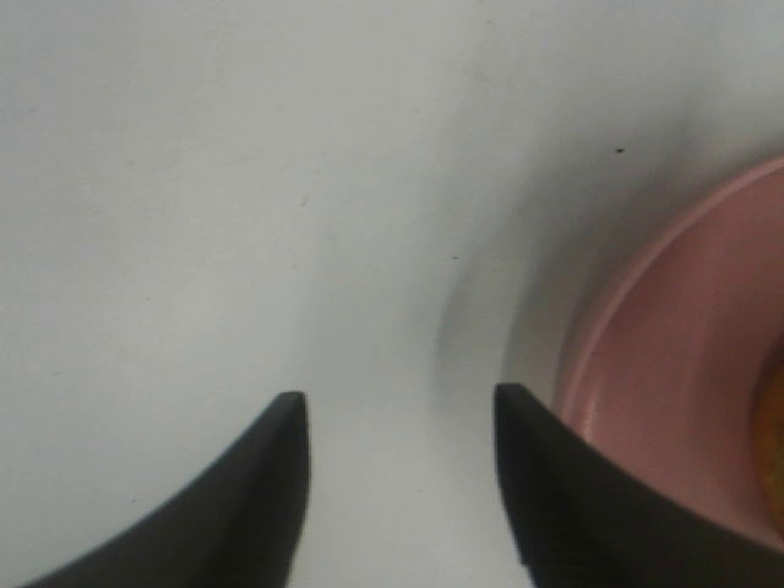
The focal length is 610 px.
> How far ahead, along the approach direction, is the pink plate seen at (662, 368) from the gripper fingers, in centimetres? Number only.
7.8
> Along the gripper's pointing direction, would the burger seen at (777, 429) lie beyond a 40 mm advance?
yes
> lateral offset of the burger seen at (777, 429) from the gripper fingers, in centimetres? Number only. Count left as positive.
-13.0
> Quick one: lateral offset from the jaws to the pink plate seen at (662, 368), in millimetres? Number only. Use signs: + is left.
-92
